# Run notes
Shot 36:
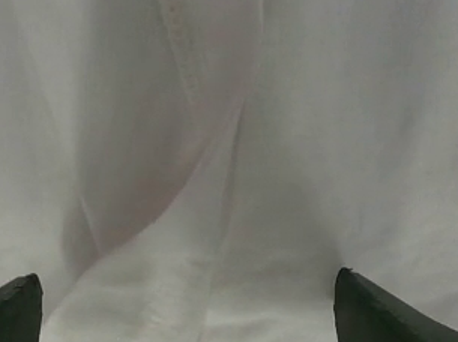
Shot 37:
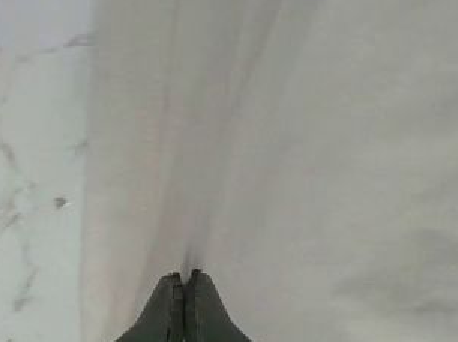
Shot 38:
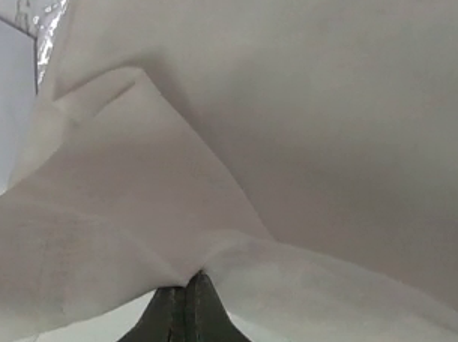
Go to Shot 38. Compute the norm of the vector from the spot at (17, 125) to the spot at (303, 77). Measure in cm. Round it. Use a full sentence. The 3D distance between the spot at (17, 125) and the spot at (303, 77) comes to 10 cm.
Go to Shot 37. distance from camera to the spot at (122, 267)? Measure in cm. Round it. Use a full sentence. The spot at (122, 267) lies at roughly 21 cm from the camera.
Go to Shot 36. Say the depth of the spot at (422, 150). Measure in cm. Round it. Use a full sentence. The spot at (422, 150) sits 15 cm from the camera.
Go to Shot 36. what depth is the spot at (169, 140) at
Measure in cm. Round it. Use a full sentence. The z-distance from the camera to the spot at (169, 140) is 15 cm.
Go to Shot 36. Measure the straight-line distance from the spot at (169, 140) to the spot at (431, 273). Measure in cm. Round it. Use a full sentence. The actual distance between the spot at (169, 140) and the spot at (431, 273) is close to 8 cm.
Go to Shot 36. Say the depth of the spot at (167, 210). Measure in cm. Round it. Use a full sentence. The spot at (167, 210) appears at a camera distance of 16 cm.
